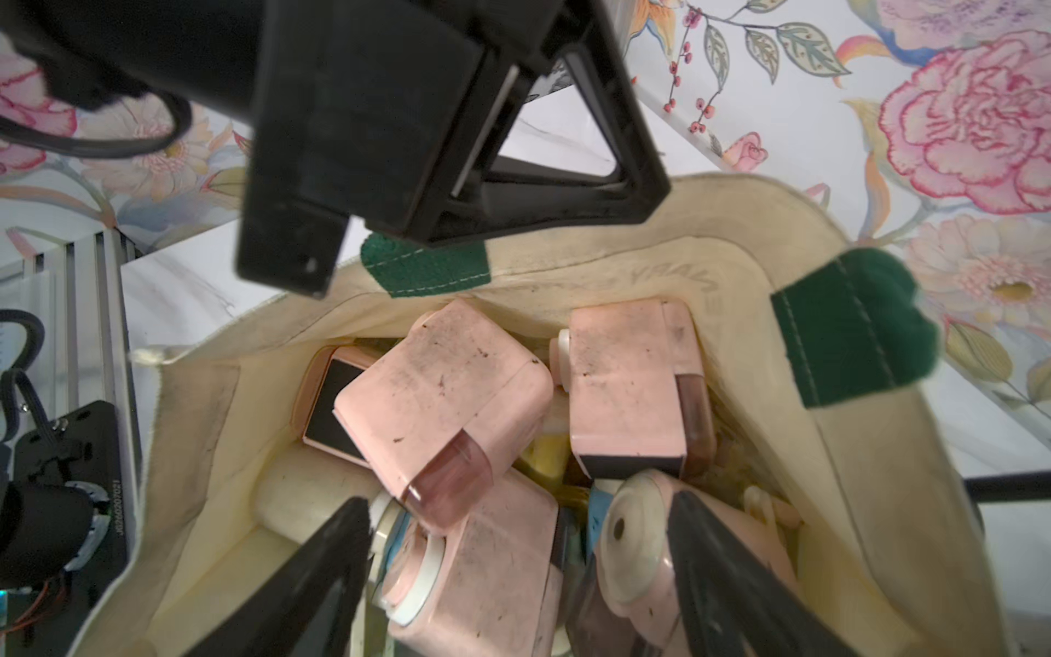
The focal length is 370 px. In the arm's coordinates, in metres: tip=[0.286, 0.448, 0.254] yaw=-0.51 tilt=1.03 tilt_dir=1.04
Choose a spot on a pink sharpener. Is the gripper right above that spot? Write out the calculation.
Pink sharpener: pixel (499, 568)
Spot straight below the gripper: (510, 541)
Offset right in the image ≈ -0.005 m
Offset up in the image ≈ -0.010 m
Image right, in the arm's axes = (cos(yaw), sin(yaw)) = (cos(-0.51), sin(-0.51)) = (0.873, -0.488)
Image up, in the arm's axes = (-sin(yaw), cos(yaw)) = (0.488, 0.873)
Move = offset right × image right + offset up × image up = -0.005 × (0.873, -0.488) + (-0.010) × (0.488, 0.873) = (-0.009, -0.006) m
Target = tip + move = (0.286, 0.448) + (-0.009, -0.006) = (0.277, 0.442) m
Length of the move = √((-0.009)² + (-0.006)²) = 0.011 m
Lined up (within 0.02 m)? 0.011 < 0.02, so yes
